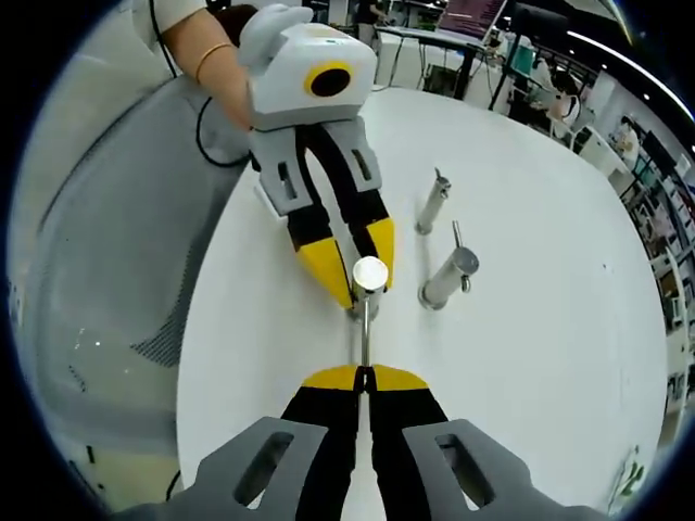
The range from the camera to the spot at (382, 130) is 312 millimetres.
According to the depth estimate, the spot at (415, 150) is 291 millimetres from the camera.
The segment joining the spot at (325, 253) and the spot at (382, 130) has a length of 275 millimetres.
